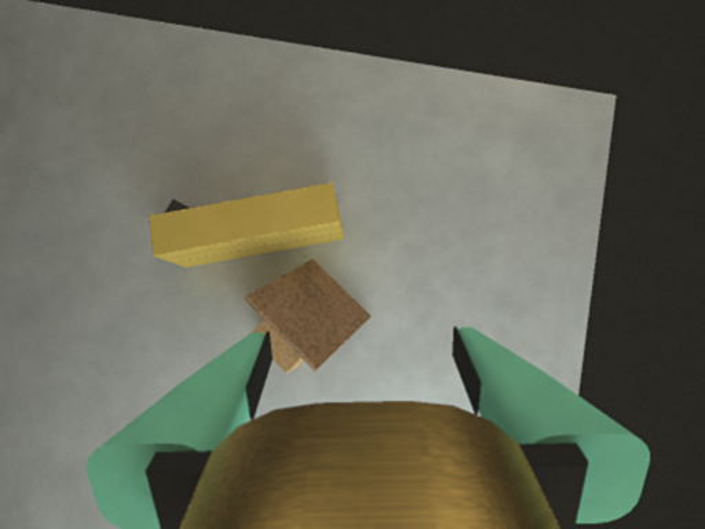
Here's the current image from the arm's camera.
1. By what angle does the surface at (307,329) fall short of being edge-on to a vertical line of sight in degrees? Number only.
37
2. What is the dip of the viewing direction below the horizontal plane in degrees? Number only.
81
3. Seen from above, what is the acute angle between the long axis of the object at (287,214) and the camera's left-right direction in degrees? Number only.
10
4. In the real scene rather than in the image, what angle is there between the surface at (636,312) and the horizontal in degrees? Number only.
0
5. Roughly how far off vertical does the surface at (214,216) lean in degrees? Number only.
90
